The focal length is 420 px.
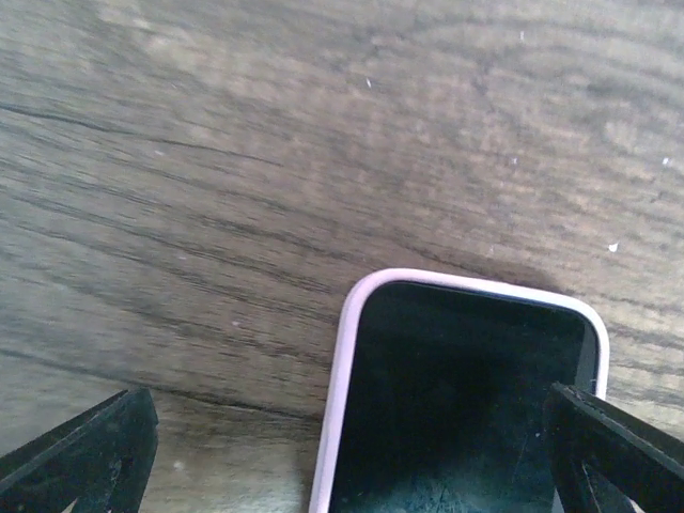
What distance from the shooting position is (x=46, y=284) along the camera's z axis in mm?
104

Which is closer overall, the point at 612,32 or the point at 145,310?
the point at 145,310

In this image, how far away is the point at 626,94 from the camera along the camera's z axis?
0.136m

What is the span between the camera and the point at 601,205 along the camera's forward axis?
132 millimetres

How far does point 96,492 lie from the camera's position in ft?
0.261

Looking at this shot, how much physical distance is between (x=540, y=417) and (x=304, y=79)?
11.4 cm

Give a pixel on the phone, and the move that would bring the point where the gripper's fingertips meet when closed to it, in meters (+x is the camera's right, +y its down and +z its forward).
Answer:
[461, 406], offset (0.029, 0.004, 0.014)

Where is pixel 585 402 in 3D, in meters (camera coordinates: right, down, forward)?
(0.046, 0.027, 0.080)

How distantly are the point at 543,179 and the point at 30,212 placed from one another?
14.4 centimetres

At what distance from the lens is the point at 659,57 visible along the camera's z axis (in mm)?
139

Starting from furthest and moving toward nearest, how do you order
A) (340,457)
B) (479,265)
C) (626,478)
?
(479,265)
(340,457)
(626,478)

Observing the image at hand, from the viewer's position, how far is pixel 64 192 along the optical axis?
0.106 meters

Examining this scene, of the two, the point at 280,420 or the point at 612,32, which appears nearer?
the point at 280,420

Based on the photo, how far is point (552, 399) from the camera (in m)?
0.091

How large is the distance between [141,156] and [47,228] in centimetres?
2.9

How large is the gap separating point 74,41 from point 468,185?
114mm

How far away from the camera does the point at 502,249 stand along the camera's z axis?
0.412 feet

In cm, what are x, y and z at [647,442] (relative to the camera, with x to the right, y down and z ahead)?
(4.6, 2.8, 6.4)
